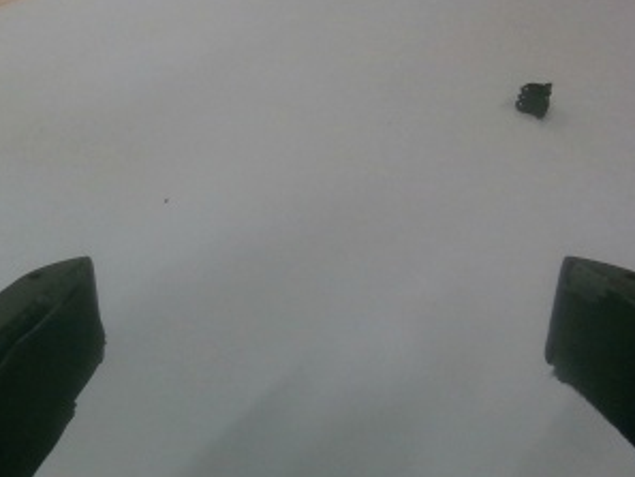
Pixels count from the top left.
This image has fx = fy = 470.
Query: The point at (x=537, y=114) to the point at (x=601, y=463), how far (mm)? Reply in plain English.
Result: Close to 145 mm.
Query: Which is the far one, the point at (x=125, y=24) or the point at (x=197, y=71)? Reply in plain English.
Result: The point at (x=125, y=24) is the more distant one.
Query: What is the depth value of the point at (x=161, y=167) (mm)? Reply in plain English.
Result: It's 210 mm away.
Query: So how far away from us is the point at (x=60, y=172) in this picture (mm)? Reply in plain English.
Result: The point at (x=60, y=172) sits about 213 mm away.
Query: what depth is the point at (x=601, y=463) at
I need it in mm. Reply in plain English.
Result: Around 124 mm.
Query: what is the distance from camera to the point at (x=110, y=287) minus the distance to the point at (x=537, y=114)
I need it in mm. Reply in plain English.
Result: Roughly -45 mm.
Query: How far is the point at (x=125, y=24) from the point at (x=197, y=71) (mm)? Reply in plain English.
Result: About 93 mm apart.
